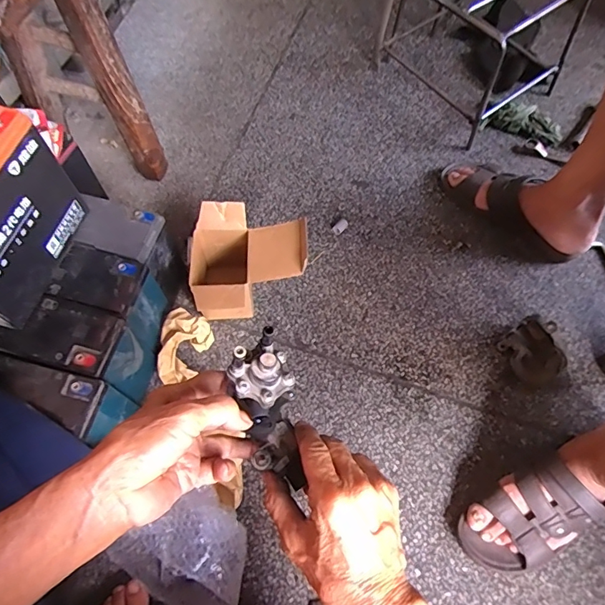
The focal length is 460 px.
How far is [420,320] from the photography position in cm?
73.6

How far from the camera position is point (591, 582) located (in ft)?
1.91

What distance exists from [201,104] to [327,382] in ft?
2.10

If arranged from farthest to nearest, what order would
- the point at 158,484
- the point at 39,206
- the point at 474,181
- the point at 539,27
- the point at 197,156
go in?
the point at 539,27 > the point at 197,156 > the point at 474,181 > the point at 39,206 > the point at 158,484

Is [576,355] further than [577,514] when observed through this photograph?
Yes

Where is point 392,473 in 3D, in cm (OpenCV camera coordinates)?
(12.6, 23.8, 63.7)

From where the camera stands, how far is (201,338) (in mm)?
670

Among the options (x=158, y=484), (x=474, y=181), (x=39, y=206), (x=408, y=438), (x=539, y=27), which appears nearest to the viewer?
(x=158, y=484)

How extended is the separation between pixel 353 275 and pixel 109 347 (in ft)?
1.32

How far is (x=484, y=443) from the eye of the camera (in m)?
0.65

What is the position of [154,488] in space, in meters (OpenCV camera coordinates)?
(-0.094, 0.118, 0.290)

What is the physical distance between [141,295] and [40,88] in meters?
0.39

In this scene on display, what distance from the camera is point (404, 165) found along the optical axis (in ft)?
2.88

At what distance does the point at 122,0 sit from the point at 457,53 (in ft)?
2.49

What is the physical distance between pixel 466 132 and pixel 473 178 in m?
0.17

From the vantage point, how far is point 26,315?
54.4 centimetres

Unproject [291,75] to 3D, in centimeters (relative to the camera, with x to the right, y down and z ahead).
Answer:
(-2.4, -48.9, 98.7)

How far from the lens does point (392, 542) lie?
0.31m

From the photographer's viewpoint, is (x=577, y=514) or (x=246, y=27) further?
(x=246, y=27)

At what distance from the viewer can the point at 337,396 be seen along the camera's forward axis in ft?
2.24

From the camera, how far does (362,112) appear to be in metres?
0.94

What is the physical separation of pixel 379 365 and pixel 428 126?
1.705 ft
